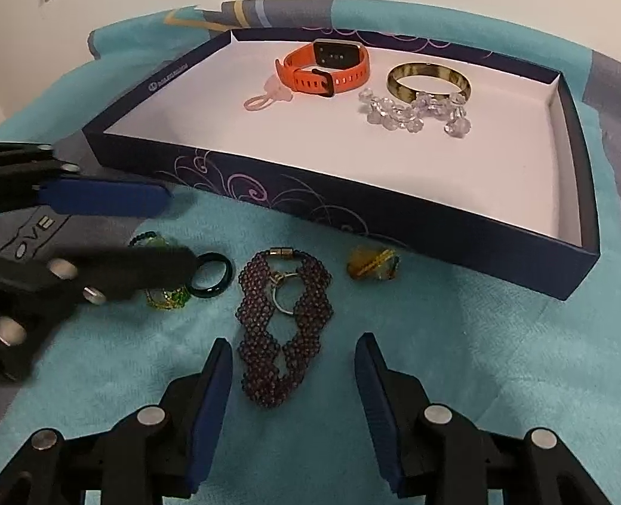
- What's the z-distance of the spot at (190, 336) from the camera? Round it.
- Maybe 0.14 metres.
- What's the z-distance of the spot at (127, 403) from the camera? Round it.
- Maybe 0.12 metres.
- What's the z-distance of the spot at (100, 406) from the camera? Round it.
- Maybe 0.12 metres.
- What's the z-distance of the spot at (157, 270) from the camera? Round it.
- Maybe 0.12 metres.
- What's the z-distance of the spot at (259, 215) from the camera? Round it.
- Maybe 0.18 metres.
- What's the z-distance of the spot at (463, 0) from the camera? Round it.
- Maybe 0.26 metres.
